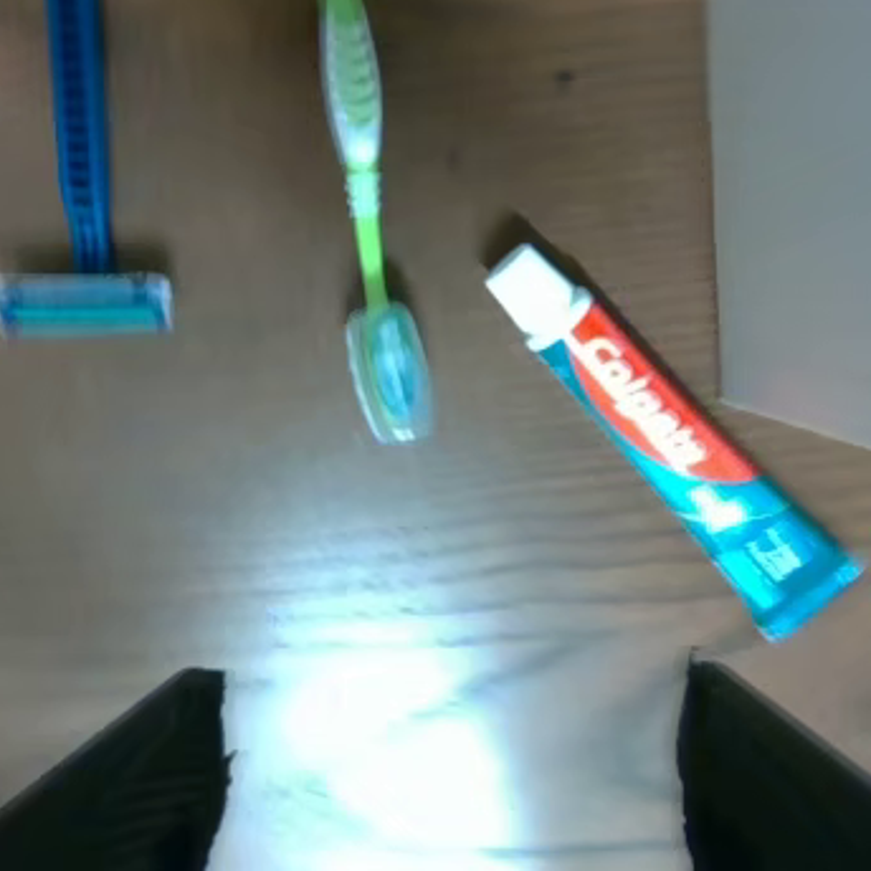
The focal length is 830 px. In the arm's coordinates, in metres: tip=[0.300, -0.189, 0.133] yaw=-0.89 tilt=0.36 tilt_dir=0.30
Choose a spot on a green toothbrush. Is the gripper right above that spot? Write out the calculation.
Green toothbrush: at (386, 340)
Spot straight below the gripper: (361, 474)
Gap right in the picture ≈ 0.005 m
Gap up in the picture ≈ 0.038 m
Picture right, in the arm's axes = (cos(yaw), sin(yaw)) = (cos(-0.89), sin(-0.89)) = (0.629, -0.777)
Picture up, in the arm's axes = (-sin(yaw), cos(yaw)) = (0.777, 0.629)
Move = gap right × picture right + gap up × picture up = 0.005 × (0.629, -0.777) + 0.038 × (0.777, 0.629) = (0.033, 0.020) m
Goal = tip + move = (0.300, -0.189) + (0.033, 0.020) = (0.333, -0.169) m
Distance to move = √(0.033² + 0.020²) = 0.039 m
Lined up (within 0.02 m)? 0.039 ≥ 0.02, so no
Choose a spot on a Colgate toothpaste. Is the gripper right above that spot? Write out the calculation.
Colgate toothpaste: at (786, 565)
Spot straight below the gripper: (361, 474)
Gap right in the picture ≈ 0.124 m
Gap up in the picture ≈ -0.027 m
Picture right, in the arm's axes = (cos(yaw), sin(yaw)) = (cos(-0.89), sin(-0.89)) = (0.629, -0.777)
Picture up, in the arm's axes = (-sin(yaw), cos(yaw)) = (0.777, 0.629)
Move = gap right × picture right + gap up × picture up = 0.124 × (0.629, -0.777) + (-0.027) × (0.777, 0.629) = (0.057, -0.113) m
Goal = tip + move = (0.300, -0.189) + (0.057, -0.113) = (0.357, -0.302) m
Distance to move = √(0.057² + (-0.113)²) = 0.127 m
Lined up (within 0.02 m)? 0.127 ≥ 0.02, so no
